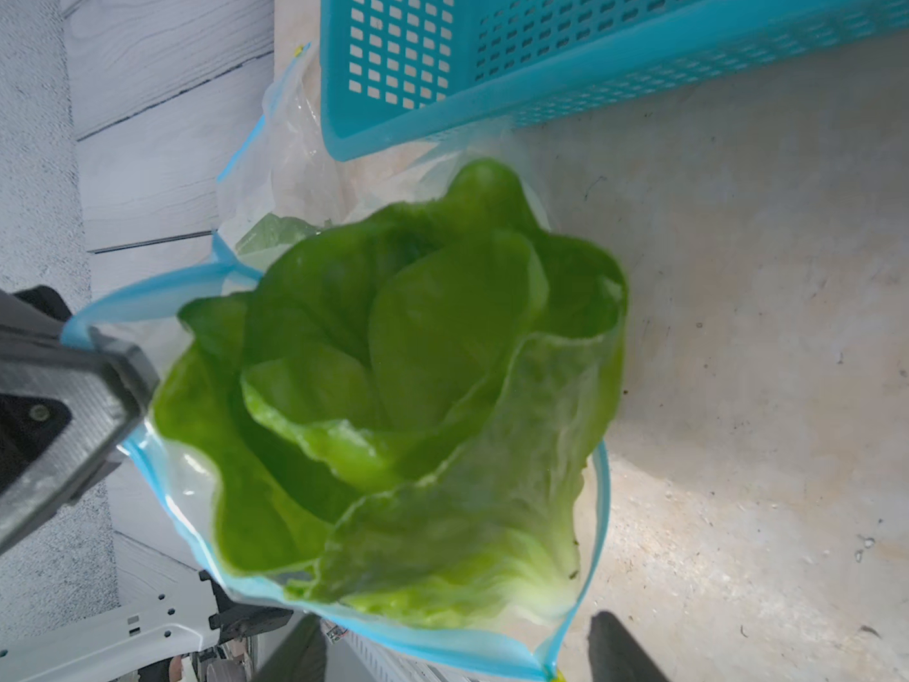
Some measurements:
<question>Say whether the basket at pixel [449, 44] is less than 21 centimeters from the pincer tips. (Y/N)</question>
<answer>N.</answer>
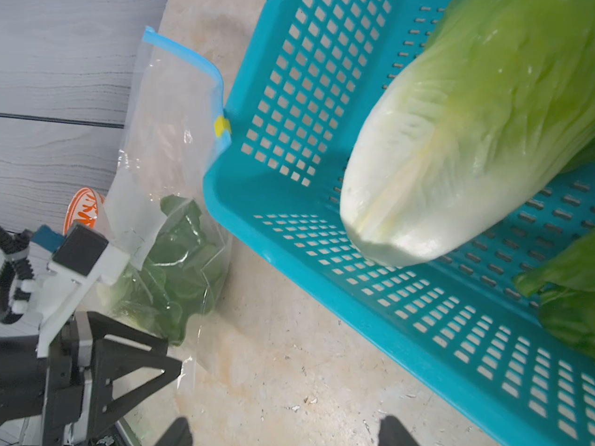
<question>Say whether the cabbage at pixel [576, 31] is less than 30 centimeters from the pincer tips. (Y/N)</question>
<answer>Y.</answer>
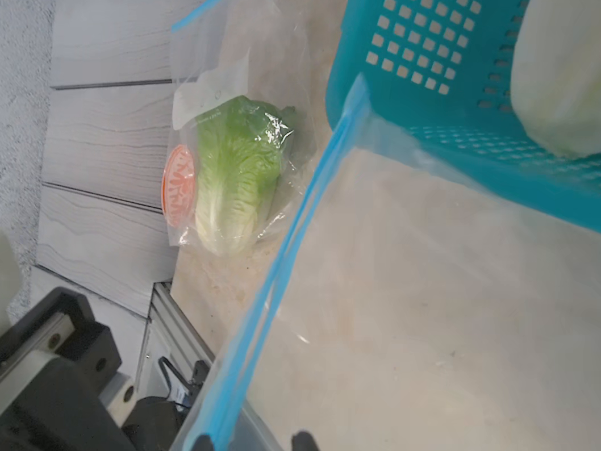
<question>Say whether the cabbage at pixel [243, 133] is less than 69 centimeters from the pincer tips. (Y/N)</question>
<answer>Y.</answer>
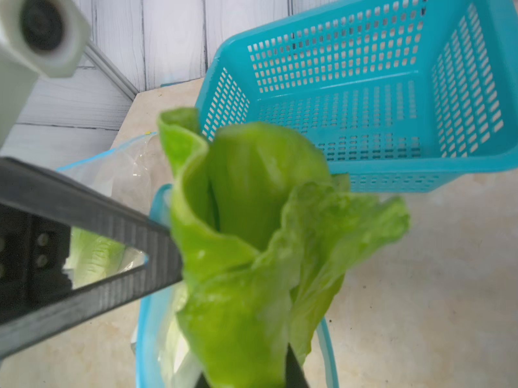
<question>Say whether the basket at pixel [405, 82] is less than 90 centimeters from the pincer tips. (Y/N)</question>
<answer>Y.</answer>
